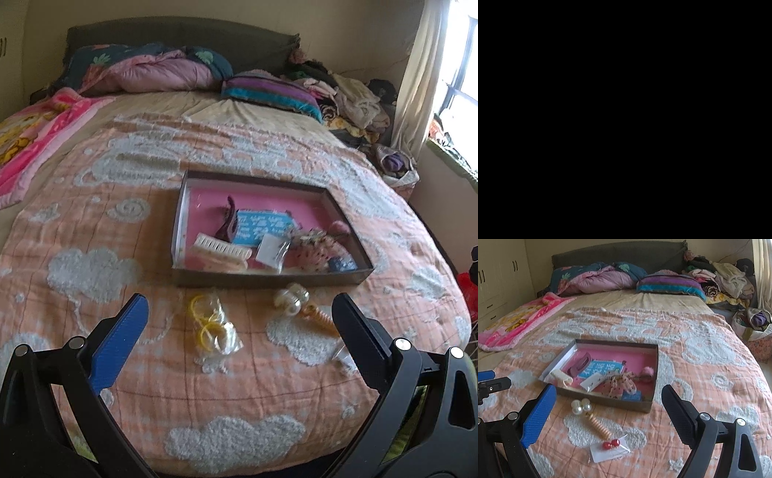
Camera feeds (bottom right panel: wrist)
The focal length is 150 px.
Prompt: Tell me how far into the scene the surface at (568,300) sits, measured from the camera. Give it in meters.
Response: 1.2 m

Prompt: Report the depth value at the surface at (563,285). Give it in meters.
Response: 1.2 m

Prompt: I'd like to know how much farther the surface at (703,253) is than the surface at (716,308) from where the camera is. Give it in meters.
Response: 0.2 m

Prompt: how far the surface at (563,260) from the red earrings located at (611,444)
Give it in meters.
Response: 2.5 m

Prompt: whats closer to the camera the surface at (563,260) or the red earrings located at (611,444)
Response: The red earrings located at (611,444)

